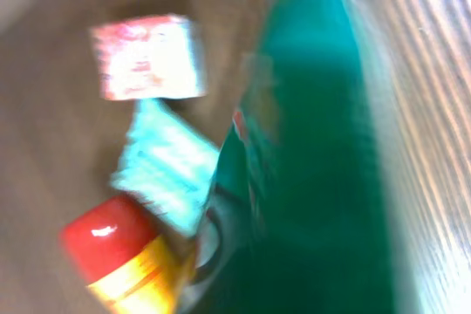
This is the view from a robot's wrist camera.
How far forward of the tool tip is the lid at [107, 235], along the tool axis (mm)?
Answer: 95
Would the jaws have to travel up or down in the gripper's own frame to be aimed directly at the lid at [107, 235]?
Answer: down
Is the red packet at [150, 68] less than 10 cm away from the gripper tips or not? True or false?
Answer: False
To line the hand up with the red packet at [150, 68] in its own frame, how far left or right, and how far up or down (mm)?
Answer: left: 95, then up: 44
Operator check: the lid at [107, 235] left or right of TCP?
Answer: left
